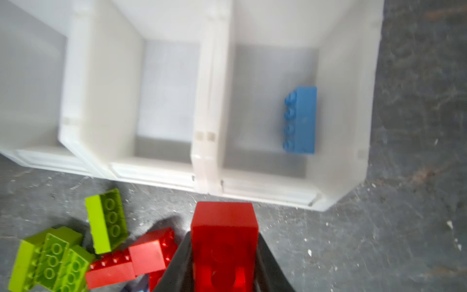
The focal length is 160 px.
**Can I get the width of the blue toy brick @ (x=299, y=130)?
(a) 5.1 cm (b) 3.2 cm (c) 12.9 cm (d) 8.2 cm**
(b)

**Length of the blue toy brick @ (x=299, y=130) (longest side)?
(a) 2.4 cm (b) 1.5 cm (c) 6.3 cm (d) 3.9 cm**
(c)

